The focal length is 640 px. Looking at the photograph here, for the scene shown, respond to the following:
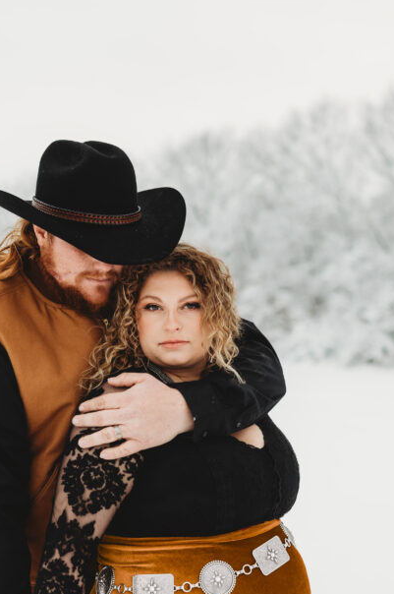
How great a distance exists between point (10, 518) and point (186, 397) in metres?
0.48

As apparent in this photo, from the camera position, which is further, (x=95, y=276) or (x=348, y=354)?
(x=348, y=354)

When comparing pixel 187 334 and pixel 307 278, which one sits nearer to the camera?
pixel 187 334

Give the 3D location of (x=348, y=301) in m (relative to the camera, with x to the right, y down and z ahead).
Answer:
(3.56, 0.11, 15.05)

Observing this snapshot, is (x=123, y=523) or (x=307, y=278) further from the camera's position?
(x=307, y=278)

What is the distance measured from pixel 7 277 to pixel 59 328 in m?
0.18

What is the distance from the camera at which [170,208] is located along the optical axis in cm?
172

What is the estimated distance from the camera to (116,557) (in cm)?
147

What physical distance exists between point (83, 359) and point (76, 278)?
205 mm

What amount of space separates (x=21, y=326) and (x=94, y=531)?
507 millimetres

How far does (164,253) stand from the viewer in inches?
62.0

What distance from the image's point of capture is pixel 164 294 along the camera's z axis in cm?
169

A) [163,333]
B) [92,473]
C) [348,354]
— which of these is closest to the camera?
[92,473]

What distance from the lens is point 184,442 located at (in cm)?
154

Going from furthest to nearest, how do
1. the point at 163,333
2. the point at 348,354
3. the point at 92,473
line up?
the point at 348,354, the point at 163,333, the point at 92,473

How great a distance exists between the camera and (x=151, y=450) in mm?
1521

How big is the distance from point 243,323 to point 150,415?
75 centimetres

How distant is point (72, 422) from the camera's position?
1517 mm

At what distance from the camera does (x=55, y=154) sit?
1621mm

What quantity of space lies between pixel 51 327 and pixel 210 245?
49.0ft

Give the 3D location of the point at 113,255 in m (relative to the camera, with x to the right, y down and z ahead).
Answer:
(-0.20, -0.10, 1.52)

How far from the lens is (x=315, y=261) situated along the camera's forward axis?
51.8ft

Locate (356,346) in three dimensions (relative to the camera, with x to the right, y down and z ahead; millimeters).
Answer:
(3532, 1103, 14114)
